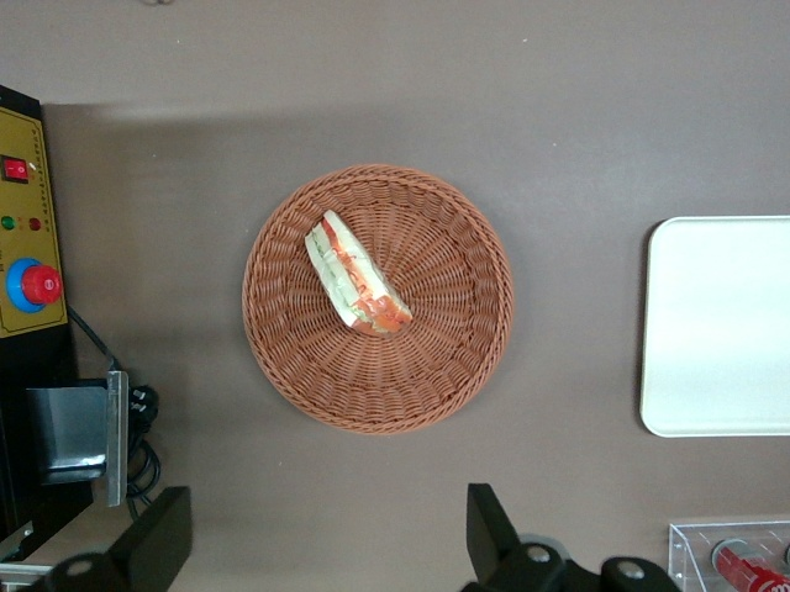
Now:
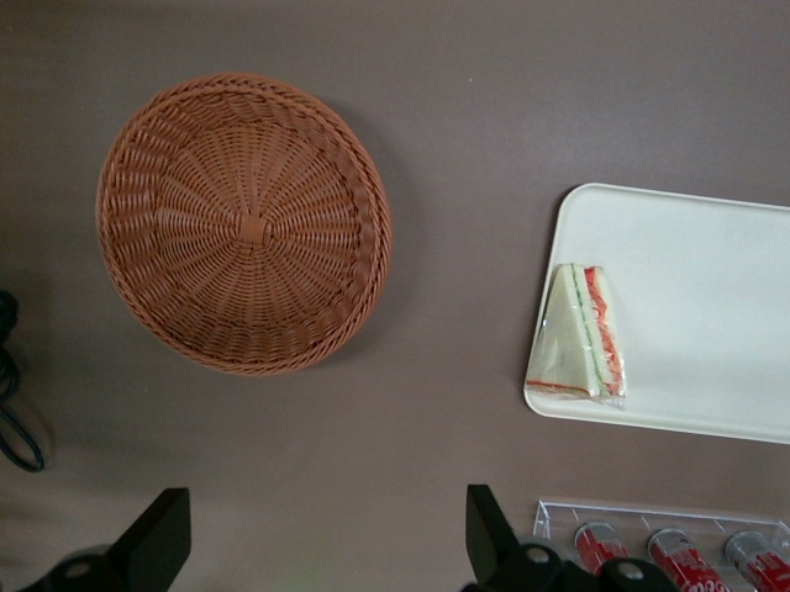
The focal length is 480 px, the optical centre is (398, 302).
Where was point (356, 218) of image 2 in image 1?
[470, 276]
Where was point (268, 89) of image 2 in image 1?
[392, 174]
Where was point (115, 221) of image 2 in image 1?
[258, 306]
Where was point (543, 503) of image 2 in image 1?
[675, 526]
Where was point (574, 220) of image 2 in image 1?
[664, 251]
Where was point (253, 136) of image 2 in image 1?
[372, 216]
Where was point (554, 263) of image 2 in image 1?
[651, 292]
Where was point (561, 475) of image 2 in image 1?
[687, 495]
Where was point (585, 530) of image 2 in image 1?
[721, 549]
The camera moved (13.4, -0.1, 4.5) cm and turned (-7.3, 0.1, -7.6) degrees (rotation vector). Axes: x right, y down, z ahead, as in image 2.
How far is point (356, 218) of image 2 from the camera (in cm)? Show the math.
Same point in image 1: (470, 276)
Lens distortion: small
With the camera's turn undone = (470, 276) rotated by (7.3, -0.1, 7.6) degrees = (477, 224)
Parallax in x = 477 - 356 = 121 px
Pixels from centre = 477 - 398 = 79 px
Depth = (focal length * move right - pixels from centre * move ahead) / parallax = (480 * 13.4 - 79 * 4.5) / 121 = (6432 - 355.5) / 121 = 6076.5 / 121 = 50.2 cm
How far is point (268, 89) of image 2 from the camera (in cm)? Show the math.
Same point in image 1: (392, 174)
Lens distortion: small
With the camera's turn undone = (392, 174) rotated by (7.3, -0.1, 7.6) degrees = (413, 106)
Parallax in x = 413 - 268 = 145 px
Pixels from centre = 413 - 398 = 15 px
Depth = (focal length * move right - pixels from centre * move ahead) / parallax = (480 * 13.4 - 15 * 4.5) / 145 = (6432 - 67.5) / 145 = 6364.5 / 145 = 43.9 cm
